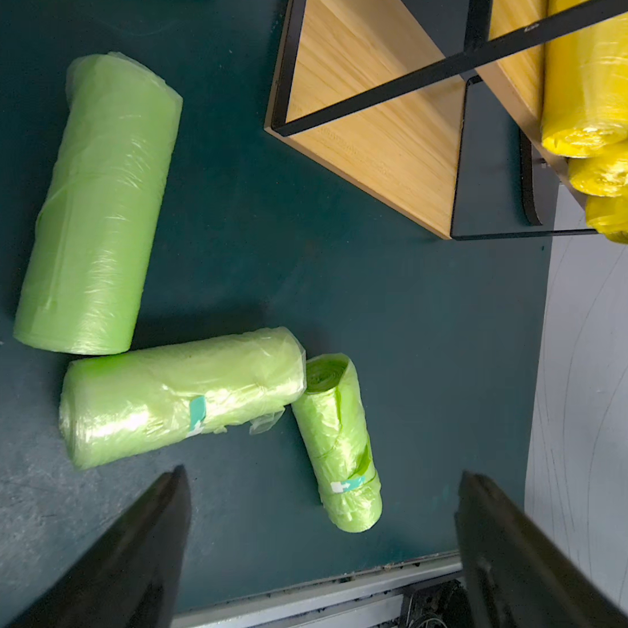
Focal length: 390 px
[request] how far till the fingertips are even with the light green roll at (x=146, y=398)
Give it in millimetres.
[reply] 89
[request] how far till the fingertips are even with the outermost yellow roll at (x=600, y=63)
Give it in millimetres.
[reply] 152
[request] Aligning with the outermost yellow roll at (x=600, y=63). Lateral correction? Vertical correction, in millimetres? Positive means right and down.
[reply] [136, -92]
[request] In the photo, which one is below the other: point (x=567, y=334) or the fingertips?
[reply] the fingertips
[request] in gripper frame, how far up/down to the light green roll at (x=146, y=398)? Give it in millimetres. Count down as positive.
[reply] 53
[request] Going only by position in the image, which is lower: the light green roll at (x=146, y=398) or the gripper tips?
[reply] the gripper tips
